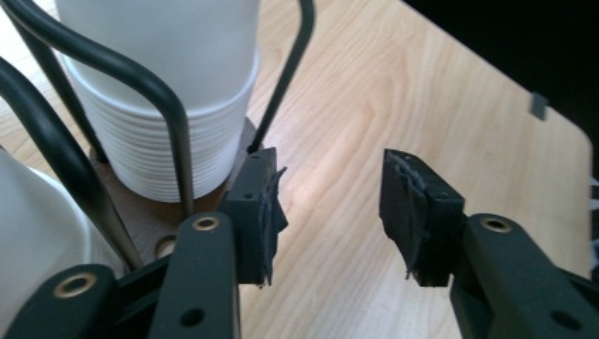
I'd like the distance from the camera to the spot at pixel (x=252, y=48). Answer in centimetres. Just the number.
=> 12.1
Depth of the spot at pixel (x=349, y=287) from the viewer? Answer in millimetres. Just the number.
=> 203
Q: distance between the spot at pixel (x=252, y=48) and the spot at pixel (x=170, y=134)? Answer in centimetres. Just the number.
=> 4.9
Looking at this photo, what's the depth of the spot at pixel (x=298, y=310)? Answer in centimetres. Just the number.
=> 18.7
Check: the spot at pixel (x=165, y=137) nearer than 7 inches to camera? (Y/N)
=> Y
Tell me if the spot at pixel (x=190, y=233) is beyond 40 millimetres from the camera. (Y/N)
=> Y
